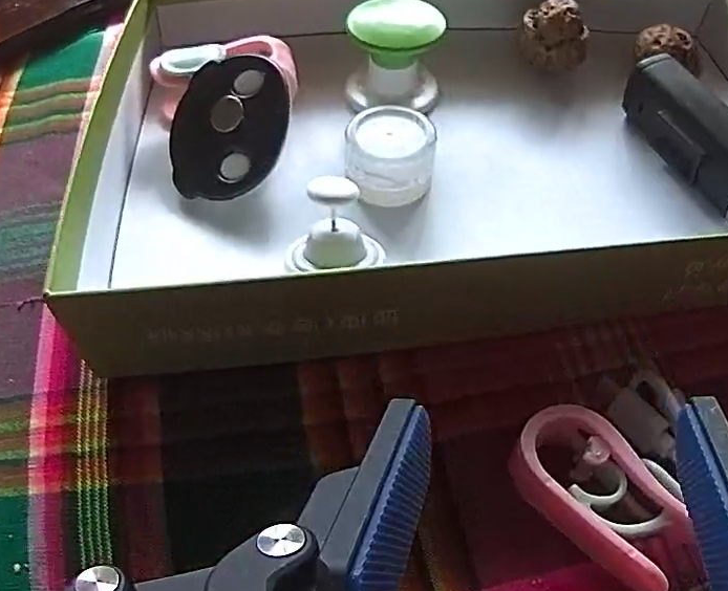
Say the depth of point (510, 82). In centimetres, please.
Answer:
22.7 cm
what is distance of point (475, 551) to the camera
In centimetres, please.
Answer:
13.5 cm
Point (196, 311): more than 30 cm from the lens or not?
Answer:
nope
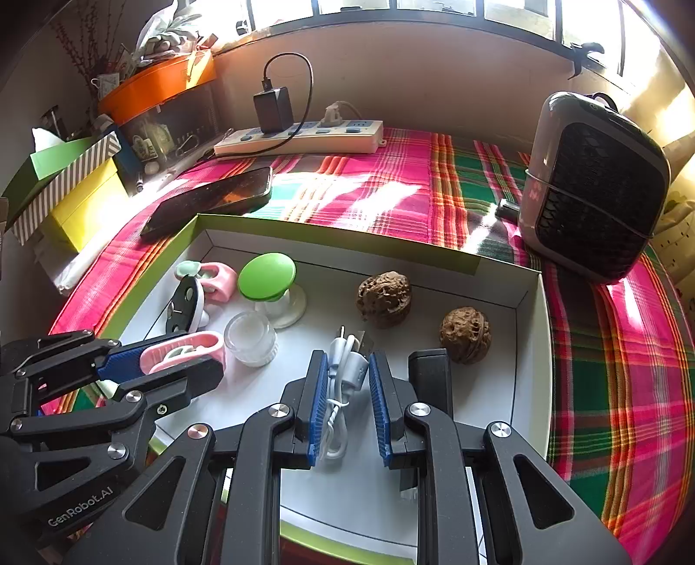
Say the depth of point (503, 251). In centimetres, please.
Answer:
17.6 cm
what is distance of point (164, 99) to the camera
In centimetres, please.
Answer:
29.3 cm
Point (414, 295): more than 34 cm from the lens or not?
Answer:
nope
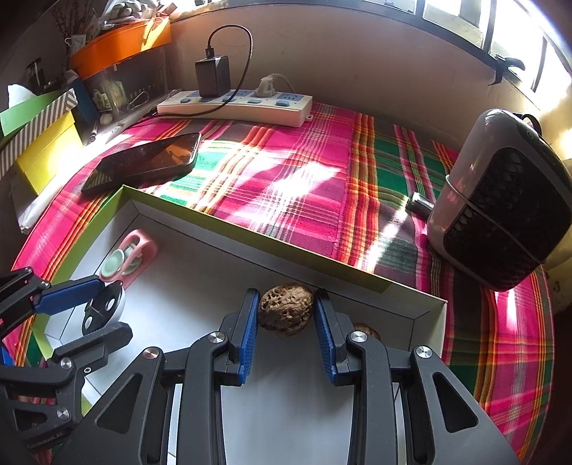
Say the depth of point (222, 190). In centimetres, please.
Answer:
18.4 cm
what is distance of point (341, 232) to the camera
In centimetres, please.
Answer:
16.3 cm
Point (349, 121): more than 70 cm from the lens or not?
Answer:
nope
